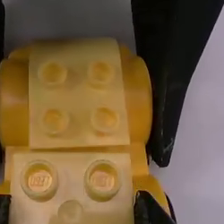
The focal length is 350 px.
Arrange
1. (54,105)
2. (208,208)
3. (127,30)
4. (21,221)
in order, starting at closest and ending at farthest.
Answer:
(21,221), (54,105), (208,208), (127,30)

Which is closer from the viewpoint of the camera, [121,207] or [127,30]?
[121,207]

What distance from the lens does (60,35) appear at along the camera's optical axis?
0.548 ft

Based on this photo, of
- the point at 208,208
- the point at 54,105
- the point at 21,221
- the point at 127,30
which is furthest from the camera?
the point at 127,30

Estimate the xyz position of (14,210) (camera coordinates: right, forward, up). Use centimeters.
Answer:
(-2.4, 8.8, -2.5)

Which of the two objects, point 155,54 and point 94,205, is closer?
point 94,205

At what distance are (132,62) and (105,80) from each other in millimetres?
14

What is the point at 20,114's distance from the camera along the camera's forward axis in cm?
11.0

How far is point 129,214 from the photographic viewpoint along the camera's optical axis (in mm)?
92

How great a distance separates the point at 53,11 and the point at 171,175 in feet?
0.312

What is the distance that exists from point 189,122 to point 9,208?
0.312 ft

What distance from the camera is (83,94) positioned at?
111mm

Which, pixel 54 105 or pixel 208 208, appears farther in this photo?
pixel 208 208

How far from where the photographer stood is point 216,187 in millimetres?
152

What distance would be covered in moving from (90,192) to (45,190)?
0.011m

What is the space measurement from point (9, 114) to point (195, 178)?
83 mm

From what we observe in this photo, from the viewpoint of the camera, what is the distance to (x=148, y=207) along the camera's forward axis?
85 mm

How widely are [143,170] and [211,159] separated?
0.056 m

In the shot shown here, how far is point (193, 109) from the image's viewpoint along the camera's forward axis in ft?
0.534

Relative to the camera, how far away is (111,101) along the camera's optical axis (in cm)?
11.2

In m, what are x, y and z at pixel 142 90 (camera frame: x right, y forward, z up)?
(0.010, 0.119, 0.007)

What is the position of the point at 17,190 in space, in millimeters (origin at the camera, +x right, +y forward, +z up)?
(-24, 90, -20)

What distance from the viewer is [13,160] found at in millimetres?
95
